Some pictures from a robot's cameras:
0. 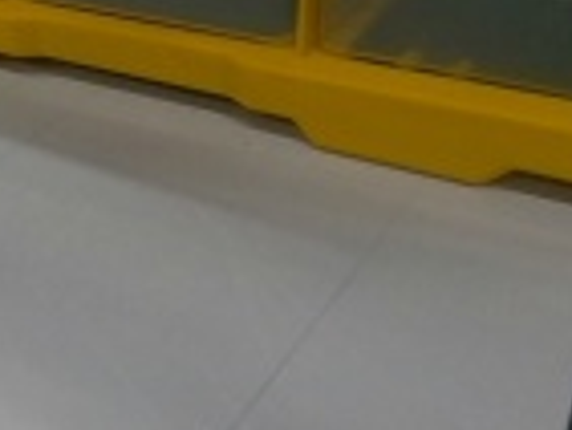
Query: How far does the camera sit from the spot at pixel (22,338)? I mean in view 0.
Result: I'd estimate 8.2in.
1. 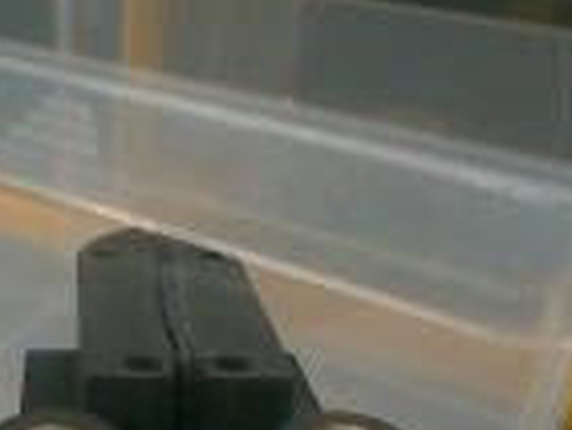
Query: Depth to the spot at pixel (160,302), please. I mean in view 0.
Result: Close to 8.8in.
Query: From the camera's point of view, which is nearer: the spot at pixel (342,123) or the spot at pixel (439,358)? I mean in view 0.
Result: That would be the spot at pixel (439,358).
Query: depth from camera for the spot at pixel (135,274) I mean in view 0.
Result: Roughly 9.1in from the viewpoint.
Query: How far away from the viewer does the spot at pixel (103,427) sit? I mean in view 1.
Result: Roughly 2.9in from the viewpoint.
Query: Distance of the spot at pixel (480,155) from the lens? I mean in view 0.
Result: It's about 10.3in away.
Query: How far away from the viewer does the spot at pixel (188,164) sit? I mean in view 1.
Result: Maybe 4.0in.
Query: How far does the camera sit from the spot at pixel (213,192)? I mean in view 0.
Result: Maybe 10.4in.
